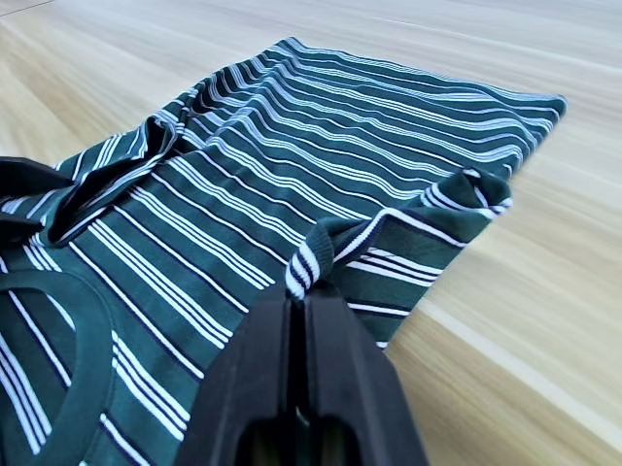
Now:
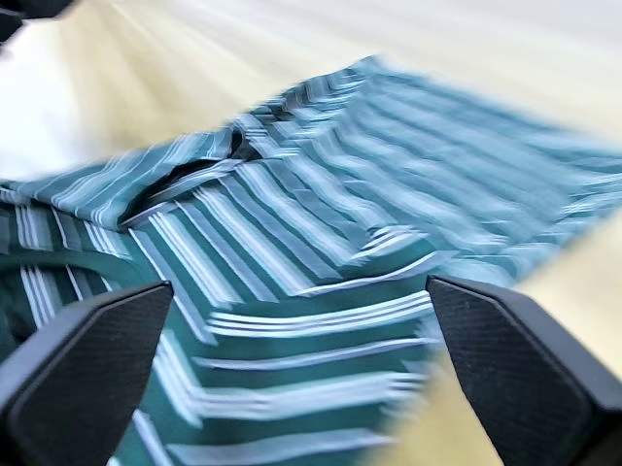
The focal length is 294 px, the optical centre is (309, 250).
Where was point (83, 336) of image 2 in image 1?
on the gripper
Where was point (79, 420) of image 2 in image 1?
on the gripper
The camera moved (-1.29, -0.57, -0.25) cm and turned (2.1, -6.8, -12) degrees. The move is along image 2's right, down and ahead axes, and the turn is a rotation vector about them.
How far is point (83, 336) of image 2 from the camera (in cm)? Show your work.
In image 1: it moves with the camera, so can't triangulate
Depth by eye: about 6.2 cm
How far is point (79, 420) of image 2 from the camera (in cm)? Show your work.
In image 1: it moves with the camera, so can't triangulate
Depth by eye: about 6.0 cm
